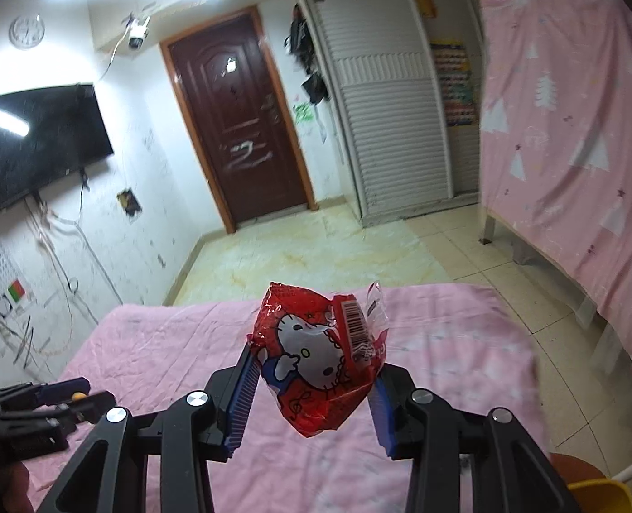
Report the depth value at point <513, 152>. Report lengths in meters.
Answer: about 1.045 m
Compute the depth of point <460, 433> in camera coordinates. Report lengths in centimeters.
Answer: about 6.1 cm
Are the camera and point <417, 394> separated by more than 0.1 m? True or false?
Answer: false
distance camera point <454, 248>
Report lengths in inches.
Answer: about 61.6 in
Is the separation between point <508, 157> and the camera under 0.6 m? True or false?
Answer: false
